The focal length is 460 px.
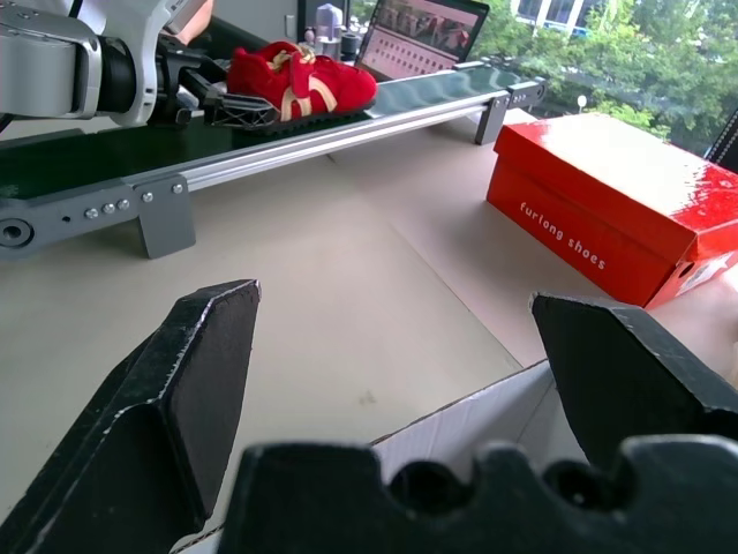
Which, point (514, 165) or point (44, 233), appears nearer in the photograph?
point (44, 233)

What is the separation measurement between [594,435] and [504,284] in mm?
339

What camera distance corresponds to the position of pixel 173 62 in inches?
13.15

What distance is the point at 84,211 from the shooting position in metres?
0.30

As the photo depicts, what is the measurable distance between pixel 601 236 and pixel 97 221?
40.3 cm

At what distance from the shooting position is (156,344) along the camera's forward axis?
68 millimetres

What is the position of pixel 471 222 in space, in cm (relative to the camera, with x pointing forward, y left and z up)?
(48.5, -11.5, 5.8)

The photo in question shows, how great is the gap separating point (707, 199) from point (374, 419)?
0.34 meters

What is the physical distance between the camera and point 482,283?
40.4 centimetres

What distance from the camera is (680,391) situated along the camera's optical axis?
6.2 centimetres

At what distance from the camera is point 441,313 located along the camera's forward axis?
370 millimetres

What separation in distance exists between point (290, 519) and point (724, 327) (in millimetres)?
446

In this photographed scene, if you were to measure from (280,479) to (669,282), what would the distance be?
0.41 m

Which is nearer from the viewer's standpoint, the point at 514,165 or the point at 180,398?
the point at 180,398

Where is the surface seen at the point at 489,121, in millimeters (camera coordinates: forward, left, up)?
(626, -174, 214)

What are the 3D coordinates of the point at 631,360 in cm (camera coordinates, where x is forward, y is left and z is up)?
(7.1, -4.2, -1.3)

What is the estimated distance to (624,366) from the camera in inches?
2.84

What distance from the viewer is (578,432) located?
3.27 inches

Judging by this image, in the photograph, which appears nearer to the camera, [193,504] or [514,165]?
[193,504]

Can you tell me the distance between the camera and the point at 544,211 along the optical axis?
0.45 metres

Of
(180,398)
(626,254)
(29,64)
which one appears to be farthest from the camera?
(626,254)

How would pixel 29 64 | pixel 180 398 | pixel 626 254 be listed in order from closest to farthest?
pixel 180 398 → pixel 29 64 → pixel 626 254

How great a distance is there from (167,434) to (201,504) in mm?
15
